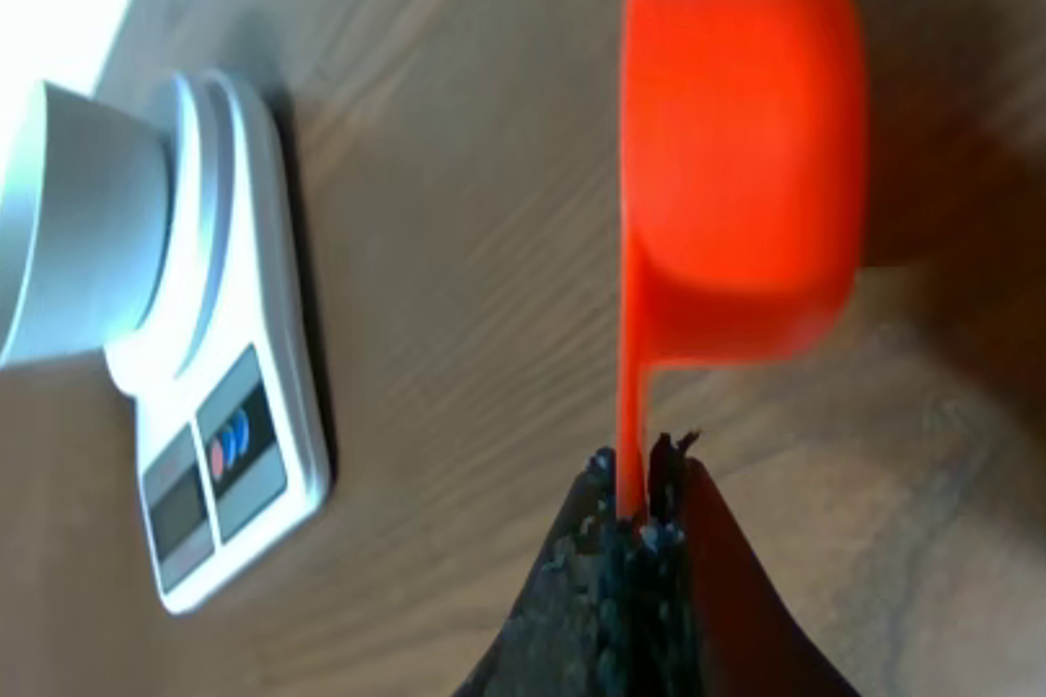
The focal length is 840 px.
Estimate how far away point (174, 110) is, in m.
0.351
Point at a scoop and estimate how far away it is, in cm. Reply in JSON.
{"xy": [744, 97], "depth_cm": 9.7}
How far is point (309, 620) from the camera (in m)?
0.292
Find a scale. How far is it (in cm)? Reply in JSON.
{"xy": [208, 361], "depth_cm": 33.3}
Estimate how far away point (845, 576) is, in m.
0.147
